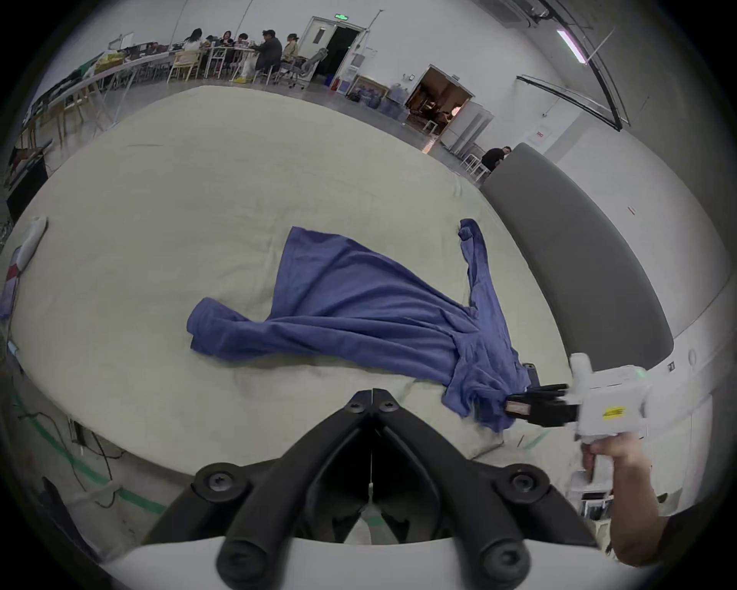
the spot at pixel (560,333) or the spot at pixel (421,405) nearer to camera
The spot at pixel (421,405).
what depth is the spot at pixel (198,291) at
22cm.
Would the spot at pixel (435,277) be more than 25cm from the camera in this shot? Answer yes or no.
Yes.
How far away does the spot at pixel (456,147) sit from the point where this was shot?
511cm.
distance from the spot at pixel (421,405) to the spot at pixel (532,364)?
41cm.
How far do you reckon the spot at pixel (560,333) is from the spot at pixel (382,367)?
95cm.
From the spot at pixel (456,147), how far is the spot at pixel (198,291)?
708cm.
